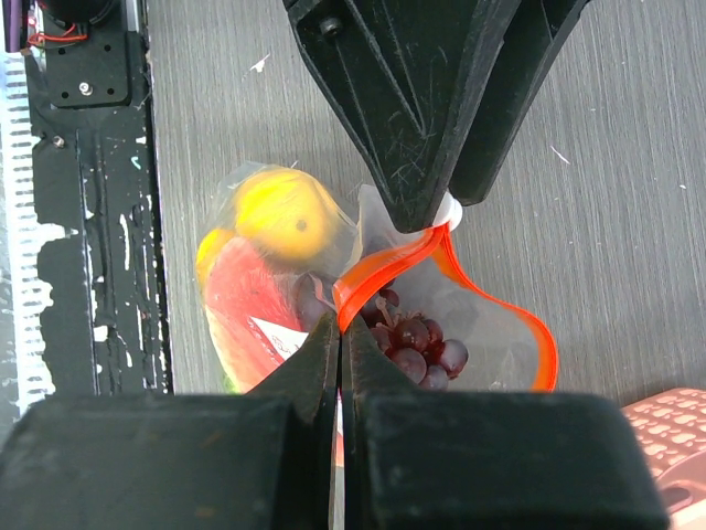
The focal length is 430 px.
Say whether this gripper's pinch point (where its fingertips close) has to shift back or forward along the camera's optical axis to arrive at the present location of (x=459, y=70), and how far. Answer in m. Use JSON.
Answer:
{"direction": "back", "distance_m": 0.031}

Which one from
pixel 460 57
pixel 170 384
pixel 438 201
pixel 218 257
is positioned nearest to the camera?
pixel 460 57

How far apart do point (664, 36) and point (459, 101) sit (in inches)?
17.43

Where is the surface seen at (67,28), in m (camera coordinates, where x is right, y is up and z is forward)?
(-0.248, 0.215, 0.381)

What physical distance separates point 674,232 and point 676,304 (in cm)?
6.8

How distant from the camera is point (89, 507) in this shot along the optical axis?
3.0 cm

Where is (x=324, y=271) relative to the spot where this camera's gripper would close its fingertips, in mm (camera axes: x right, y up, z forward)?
(-11, 17, 109)

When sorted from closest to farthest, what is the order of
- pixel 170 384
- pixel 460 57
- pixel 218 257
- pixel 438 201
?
pixel 460 57 < pixel 438 201 < pixel 218 257 < pixel 170 384

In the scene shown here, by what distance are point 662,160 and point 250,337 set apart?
1.371 feet

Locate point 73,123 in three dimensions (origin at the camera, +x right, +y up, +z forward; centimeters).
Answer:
(-24.8, 13.3, 38.8)

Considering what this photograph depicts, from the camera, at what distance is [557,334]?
0.399 meters

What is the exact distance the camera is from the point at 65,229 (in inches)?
15.10

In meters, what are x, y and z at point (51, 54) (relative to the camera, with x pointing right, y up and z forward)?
(-0.266, 0.193, 0.385)

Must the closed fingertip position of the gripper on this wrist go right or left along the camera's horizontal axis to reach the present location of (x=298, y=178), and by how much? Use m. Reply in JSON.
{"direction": "left", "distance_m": 0.028}

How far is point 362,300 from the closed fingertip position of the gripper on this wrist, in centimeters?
2.1

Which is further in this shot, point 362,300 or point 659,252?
point 659,252

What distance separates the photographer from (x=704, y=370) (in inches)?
15.83

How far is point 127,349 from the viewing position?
1.254 feet

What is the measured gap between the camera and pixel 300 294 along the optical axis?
0.247 metres

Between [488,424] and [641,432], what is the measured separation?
38.0 centimetres

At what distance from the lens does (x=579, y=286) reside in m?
0.402

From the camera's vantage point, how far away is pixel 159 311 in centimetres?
38.6

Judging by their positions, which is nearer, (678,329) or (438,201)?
(438,201)

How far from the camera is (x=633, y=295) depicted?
40.3 centimetres

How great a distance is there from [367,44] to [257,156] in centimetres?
28.0

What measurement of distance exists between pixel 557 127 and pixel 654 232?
0.136 m

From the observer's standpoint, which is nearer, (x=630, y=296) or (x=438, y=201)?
(x=438, y=201)
